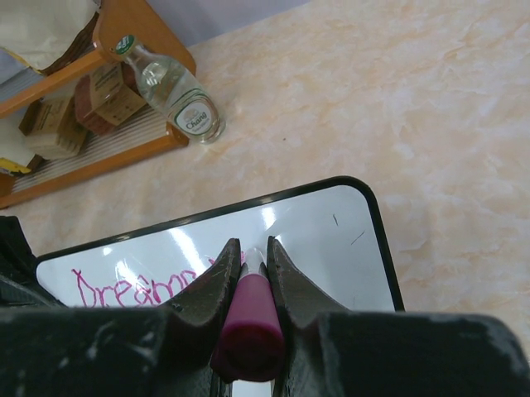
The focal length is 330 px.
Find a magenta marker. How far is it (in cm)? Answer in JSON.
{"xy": [249, 353], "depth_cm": 6.9}
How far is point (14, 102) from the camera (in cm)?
45.4
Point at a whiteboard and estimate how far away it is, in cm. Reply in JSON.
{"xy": [326, 223], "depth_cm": 20.4}
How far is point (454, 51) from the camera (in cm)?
35.3
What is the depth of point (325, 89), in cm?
41.4
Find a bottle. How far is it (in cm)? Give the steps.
Position in the image: (166, 84)
Edges: (121, 40), (218, 137)
Apparent size = √((218 − 121)² + (137 − 40)²) = 137 px
True size ≈ 16.6 cm
Depth = focal length × true size ÷ apparent size = 330 × 16.6 ÷ 137 = 40.0 cm
